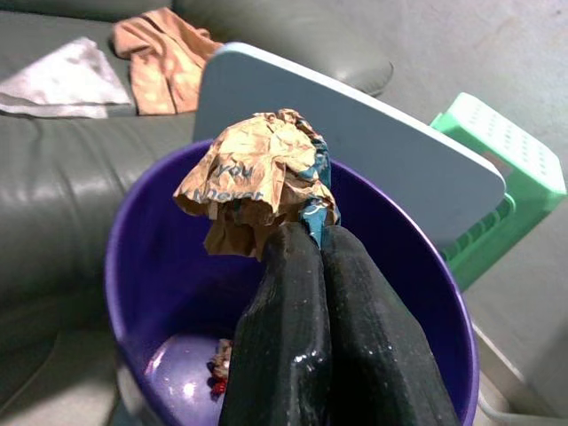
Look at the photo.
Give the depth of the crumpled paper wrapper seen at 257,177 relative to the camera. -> approximately 0.111 m
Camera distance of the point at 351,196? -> approximately 0.381 m
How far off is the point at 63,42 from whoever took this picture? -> approximately 0.607 m
